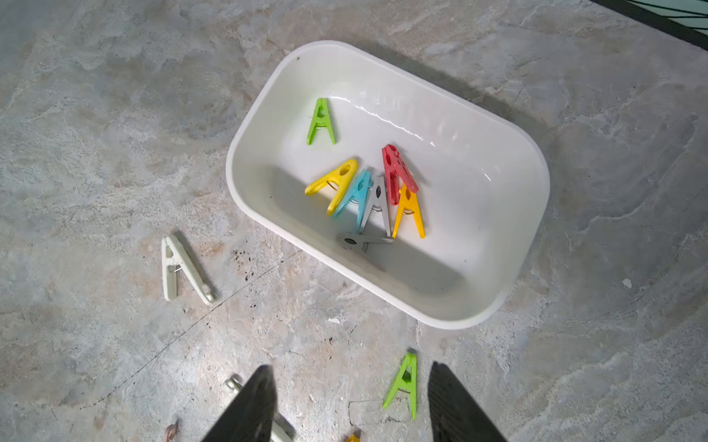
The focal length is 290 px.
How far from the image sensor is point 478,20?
33.1 centimetres

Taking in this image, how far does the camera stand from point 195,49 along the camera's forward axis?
32.6 cm

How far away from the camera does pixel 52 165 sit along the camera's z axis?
0.31 metres

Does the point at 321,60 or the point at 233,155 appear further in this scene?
the point at 321,60

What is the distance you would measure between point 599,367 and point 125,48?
578 mm

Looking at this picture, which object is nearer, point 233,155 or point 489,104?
point 233,155

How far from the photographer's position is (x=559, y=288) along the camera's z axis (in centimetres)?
28.3

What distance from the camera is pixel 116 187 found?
0.991 ft

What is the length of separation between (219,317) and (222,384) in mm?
56

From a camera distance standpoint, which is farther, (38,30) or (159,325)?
(38,30)

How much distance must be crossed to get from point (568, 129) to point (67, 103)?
547mm

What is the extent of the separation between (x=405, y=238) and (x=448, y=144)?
9.7 cm

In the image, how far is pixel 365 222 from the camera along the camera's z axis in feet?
0.95

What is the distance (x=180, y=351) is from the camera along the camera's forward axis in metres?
0.28

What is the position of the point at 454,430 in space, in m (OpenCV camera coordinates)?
(0.025, 0.048, 0.074)

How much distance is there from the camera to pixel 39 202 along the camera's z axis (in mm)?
303

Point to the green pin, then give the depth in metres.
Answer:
(411, 363), 0.269 metres

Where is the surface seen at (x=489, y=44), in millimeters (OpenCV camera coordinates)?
(150, -182, 325)
